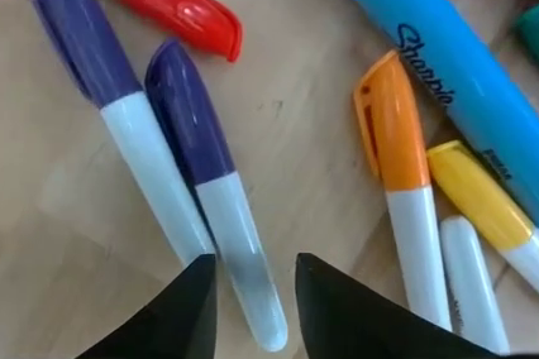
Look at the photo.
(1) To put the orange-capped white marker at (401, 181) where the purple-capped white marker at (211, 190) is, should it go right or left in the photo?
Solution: Left.
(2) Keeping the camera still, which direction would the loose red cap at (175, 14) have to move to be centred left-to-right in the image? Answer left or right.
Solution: Right.
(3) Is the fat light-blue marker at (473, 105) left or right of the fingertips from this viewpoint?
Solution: Right.
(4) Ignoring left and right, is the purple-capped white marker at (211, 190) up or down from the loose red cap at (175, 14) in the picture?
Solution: Down.
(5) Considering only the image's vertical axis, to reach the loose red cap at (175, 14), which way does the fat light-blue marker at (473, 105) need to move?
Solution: Up.
